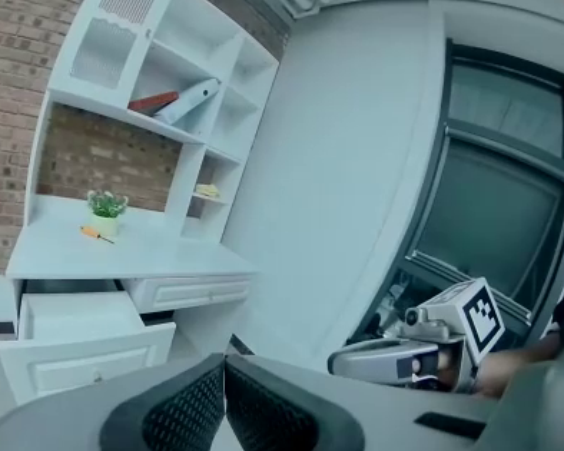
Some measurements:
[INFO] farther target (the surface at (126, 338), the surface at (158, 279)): The surface at (158, 279)
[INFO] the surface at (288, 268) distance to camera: 52.0 inches
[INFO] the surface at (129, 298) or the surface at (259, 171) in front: The surface at (129, 298)
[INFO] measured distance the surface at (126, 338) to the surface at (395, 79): 65.0 inches
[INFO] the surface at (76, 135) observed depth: 27.6 inches
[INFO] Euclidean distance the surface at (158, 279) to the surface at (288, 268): 33.0 inches
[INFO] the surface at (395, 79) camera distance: 44.0 inches
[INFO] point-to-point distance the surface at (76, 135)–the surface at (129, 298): 33.2 inches
